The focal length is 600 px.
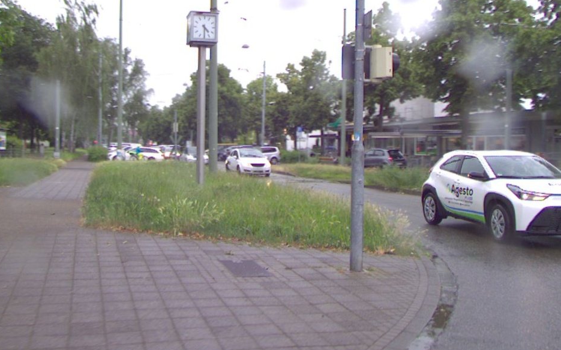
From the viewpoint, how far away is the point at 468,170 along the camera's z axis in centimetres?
1199

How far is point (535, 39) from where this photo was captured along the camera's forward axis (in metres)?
28.6

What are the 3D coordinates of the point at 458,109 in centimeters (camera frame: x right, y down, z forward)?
(1121, -403, 3908)

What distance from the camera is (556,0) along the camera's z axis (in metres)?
30.2

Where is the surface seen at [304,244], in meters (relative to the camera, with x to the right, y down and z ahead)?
(0.35, 1.03, 9.33)

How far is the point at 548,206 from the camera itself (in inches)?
391

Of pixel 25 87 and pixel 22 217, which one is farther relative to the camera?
pixel 25 87

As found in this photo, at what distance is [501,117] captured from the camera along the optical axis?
36.9 meters

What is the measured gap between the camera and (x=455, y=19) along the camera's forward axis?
36.1m

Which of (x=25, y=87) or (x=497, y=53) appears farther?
(x=25, y=87)

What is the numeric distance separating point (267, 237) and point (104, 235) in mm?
2595

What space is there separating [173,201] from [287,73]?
195 feet

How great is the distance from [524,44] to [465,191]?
68.5 ft

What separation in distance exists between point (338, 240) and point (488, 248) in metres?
2.33

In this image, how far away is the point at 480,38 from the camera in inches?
1402

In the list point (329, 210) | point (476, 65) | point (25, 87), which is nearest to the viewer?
point (329, 210)

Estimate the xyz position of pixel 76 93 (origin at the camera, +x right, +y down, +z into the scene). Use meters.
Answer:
(-22.45, -8.56, 63.32)

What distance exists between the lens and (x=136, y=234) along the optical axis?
9.42 meters

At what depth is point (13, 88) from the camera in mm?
56674

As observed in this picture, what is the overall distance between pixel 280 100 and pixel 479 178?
57.9 metres

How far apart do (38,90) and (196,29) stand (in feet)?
156

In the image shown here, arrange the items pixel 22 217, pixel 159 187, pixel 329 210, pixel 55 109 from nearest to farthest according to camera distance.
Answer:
pixel 22 217, pixel 329 210, pixel 159 187, pixel 55 109
